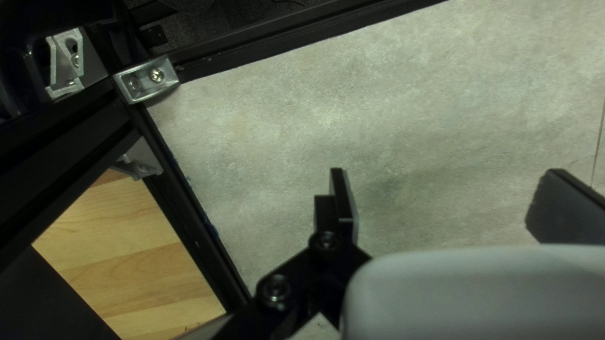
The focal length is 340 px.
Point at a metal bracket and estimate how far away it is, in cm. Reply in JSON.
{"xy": [146, 80], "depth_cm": 21.2}
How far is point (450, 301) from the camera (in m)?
0.069
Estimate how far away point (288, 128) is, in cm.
23.8
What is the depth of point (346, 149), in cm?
24.7
